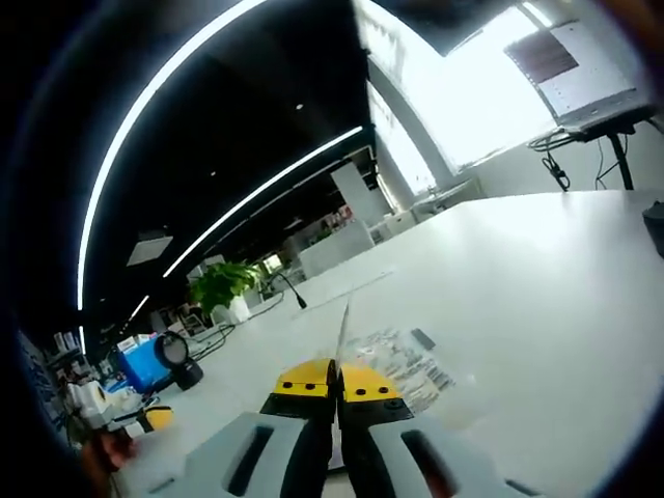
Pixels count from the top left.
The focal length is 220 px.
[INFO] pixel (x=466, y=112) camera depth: 107.1 cm
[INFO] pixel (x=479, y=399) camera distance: 9.3 cm
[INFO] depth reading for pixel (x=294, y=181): 445.3 cm
